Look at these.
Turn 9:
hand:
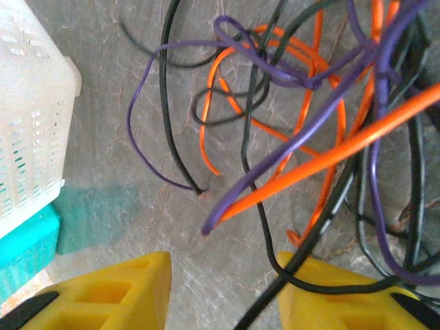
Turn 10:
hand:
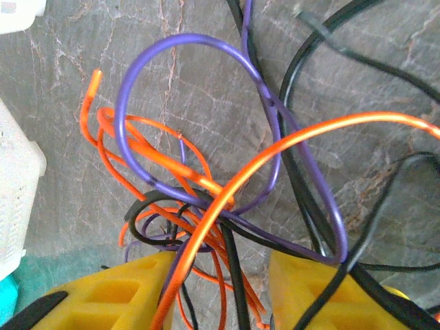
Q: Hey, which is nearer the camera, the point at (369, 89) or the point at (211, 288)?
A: The point at (369, 89)
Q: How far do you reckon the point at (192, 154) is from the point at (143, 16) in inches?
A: 2.4 in
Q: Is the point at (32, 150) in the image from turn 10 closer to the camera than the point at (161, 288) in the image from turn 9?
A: No
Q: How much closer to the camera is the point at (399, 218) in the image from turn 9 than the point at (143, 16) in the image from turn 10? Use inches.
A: 1.0 in
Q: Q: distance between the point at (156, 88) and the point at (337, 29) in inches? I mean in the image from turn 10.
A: 3.0 in
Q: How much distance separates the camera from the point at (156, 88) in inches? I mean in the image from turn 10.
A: 4.7 in
